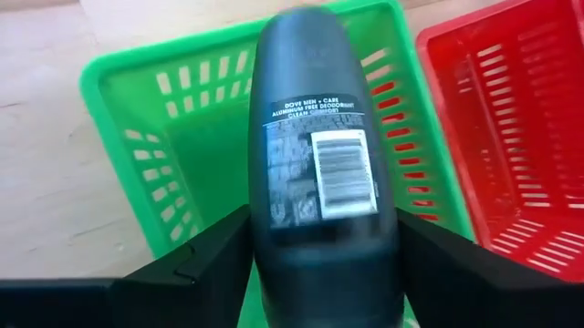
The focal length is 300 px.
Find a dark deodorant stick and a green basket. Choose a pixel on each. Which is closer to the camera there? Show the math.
Dark deodorant stick: pixel (319, 155), depth ≈ 7.5 cm
Green basket: pixel (174, 137), depth ≈ 13.5 cm
Comparison: 7.5 < 13.5
Closer to the camera: dark deodorant stick
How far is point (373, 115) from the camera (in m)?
0.09
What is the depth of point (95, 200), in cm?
12.8
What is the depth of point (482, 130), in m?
0.20
